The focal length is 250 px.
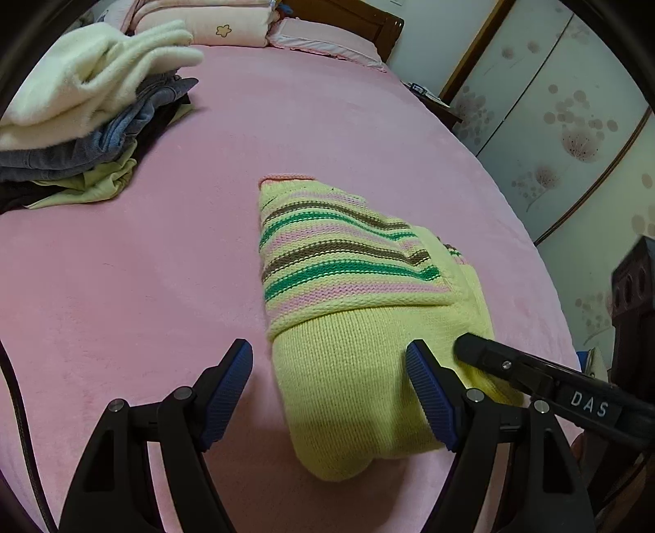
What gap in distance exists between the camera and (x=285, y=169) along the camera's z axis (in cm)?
26.1

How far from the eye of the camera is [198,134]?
0.834 feet

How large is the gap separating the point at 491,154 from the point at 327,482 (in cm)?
166.1

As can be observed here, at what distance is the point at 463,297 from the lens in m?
0.15

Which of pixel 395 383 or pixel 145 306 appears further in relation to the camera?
pixel 145 306

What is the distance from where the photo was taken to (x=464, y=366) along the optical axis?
0.437 feet

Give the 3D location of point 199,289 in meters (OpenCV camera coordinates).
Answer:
(-0.087, 0.008, 0.157)

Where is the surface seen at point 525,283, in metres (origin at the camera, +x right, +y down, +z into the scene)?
(0.316, 0.009, 0.309)

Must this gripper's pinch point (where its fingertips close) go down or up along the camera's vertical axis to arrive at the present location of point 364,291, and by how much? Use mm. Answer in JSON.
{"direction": "up", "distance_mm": 28}

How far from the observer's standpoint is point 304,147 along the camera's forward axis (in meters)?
0.30

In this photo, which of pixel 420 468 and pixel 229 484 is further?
pixel 420 468

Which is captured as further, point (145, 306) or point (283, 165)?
point (283, 165)

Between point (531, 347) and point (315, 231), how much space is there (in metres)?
0.30

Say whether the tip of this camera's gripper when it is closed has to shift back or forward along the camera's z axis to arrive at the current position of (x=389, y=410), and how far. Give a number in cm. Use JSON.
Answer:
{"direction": "back", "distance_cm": 2.0}

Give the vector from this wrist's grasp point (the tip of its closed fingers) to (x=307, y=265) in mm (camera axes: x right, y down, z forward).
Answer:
(-10, -42, 10)

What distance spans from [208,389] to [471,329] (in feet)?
0.51

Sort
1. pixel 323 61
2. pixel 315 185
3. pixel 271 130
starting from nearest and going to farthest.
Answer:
pixel 315 185 < pixel 271 130 < pixel 323 61

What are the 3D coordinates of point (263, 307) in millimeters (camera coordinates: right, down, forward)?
(-42, 20, 165)

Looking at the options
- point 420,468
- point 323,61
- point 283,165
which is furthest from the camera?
point 323,61

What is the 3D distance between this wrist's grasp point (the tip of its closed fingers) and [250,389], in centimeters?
5.4

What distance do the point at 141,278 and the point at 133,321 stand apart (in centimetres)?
3.4

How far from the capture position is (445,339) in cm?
13.8

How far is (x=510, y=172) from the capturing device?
3.353ft

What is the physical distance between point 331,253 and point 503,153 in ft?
5.01

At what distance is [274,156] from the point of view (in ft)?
0.88

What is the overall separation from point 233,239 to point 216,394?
0.14 m

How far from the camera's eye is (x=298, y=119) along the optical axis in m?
0.35
